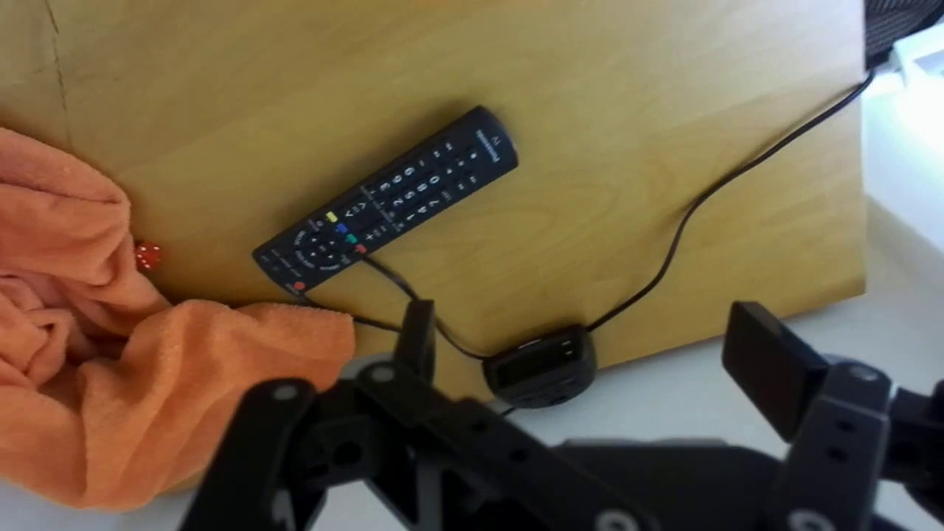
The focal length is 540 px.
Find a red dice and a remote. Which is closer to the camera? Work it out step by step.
Red dice: at (145, 249), depth: about 43.3 cm
Remote: at (467, 155), depth: about 36.4 cm
Depths: 36.4 < 43.3
Closer: remote
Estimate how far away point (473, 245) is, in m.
0.44
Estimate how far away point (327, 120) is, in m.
0.38
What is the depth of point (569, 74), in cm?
35.8
